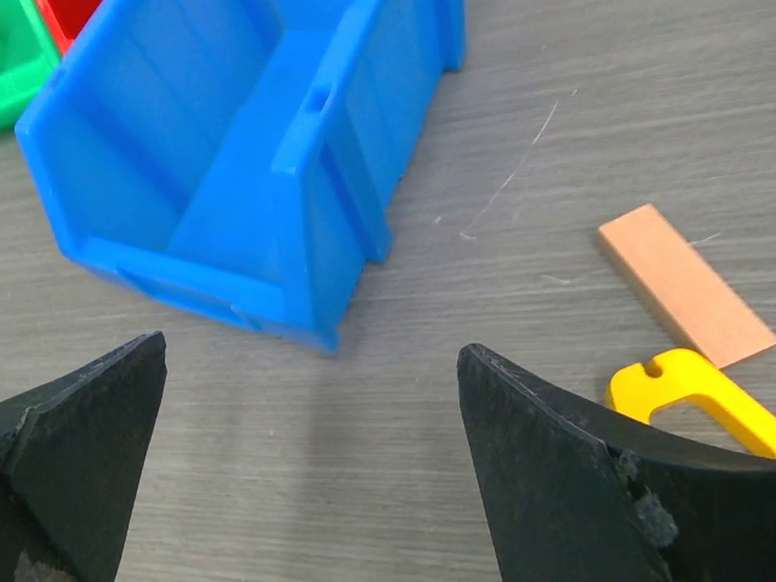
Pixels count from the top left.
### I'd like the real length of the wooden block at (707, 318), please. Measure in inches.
2.9 in

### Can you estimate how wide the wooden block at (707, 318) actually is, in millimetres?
29 mm

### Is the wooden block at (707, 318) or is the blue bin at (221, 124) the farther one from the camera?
the blue bin

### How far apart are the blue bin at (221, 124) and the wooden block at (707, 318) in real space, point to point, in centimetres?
28.4 cm

